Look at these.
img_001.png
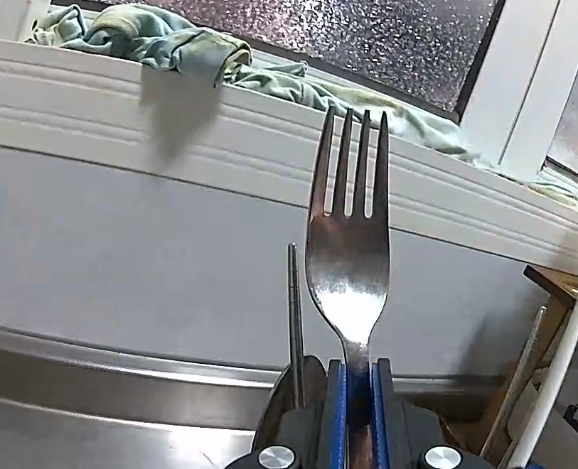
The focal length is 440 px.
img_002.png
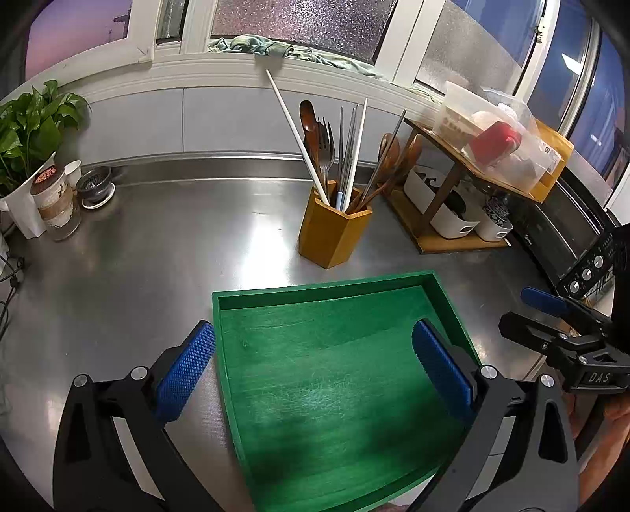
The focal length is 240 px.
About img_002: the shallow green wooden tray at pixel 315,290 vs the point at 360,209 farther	the point at 360,209
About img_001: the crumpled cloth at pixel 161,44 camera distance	0.232 m
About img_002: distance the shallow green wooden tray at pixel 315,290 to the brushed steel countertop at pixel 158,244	0.243 m
